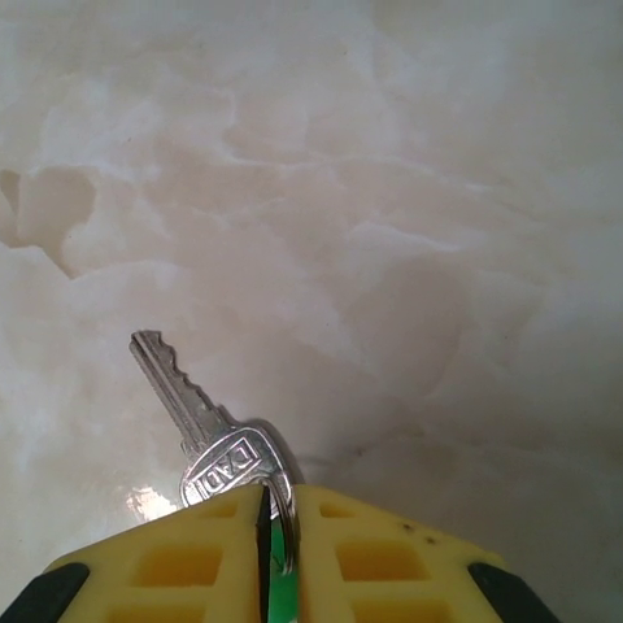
(1) how far left or right do the fingers have to go to be in line with the key at x=231, y=469
Solution: Left by 10 mm
(2) How far must I push the gripper forward so the fingertips line up with the key at x=231, y=469?
Solution: 14 mm
